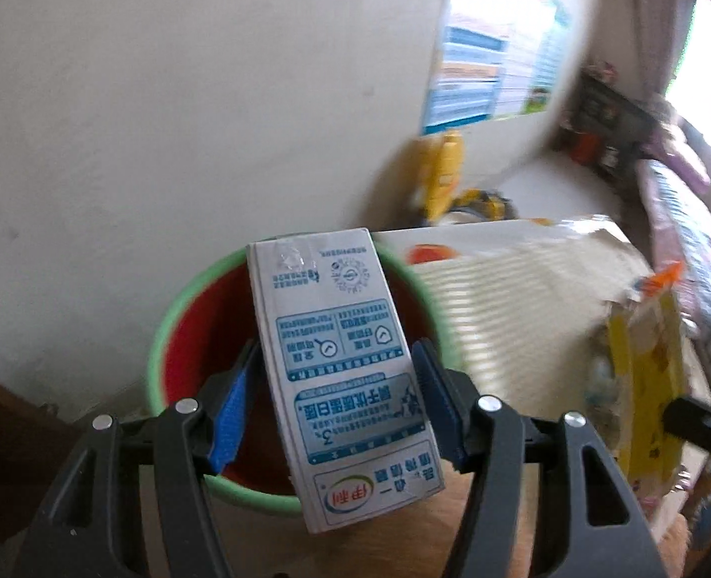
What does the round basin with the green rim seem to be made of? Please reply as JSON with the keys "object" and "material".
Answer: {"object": "round basin with green rim", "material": "plastic"}
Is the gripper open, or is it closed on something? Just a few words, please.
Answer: Closed on a carton
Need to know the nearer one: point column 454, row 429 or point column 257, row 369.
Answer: Point column 454, row 429 sits closer.
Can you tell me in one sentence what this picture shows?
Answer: A black gripper holds a white and blue carton with Chinese text over a red basin with a green rim, beside a cloth-covered surface in a room with posters on the wall.
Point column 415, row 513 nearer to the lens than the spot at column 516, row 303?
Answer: Yes.
